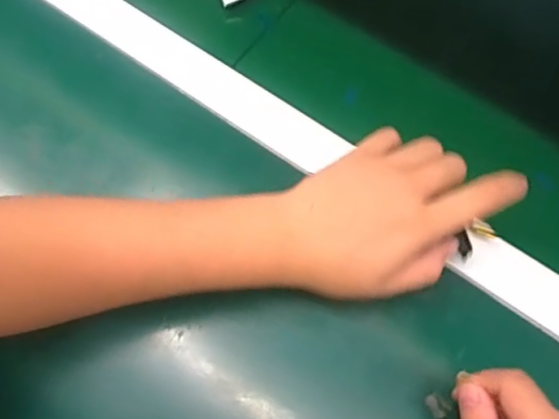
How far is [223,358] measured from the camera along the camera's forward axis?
0.377 m

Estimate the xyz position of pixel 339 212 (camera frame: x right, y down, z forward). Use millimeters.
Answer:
(36, 3, 344)

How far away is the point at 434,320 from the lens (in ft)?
1.270

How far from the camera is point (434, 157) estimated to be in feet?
1.198

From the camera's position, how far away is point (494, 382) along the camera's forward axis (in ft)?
1.010

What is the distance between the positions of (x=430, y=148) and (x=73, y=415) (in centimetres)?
29.9

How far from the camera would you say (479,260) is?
0.387m

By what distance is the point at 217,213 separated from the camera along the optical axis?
1.095ft

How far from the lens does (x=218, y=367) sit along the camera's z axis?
375 millimetres

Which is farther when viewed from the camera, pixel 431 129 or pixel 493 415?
pixel 431 129

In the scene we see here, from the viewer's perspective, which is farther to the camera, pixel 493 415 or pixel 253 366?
pixel 253 366

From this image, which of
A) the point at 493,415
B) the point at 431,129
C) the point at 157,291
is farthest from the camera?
the point at 431,129

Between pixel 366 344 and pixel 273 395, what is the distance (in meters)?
0.075

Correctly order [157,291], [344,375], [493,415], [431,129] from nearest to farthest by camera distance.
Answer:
[493,415], [157,291], [344,375], [431,129]

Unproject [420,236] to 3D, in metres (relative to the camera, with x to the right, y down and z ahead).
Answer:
(0.085, 0.018, 0.340)

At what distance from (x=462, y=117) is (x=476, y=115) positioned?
0.013 meters

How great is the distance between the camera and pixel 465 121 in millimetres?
524

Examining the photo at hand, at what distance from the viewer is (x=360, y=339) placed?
382mm

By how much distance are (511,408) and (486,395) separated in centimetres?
1.5

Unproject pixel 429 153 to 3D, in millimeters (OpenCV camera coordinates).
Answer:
(96, -34, 367)

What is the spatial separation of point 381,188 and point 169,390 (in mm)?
195

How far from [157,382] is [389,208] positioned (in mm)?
194

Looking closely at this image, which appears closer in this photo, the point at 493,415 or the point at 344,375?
the point at 493,415
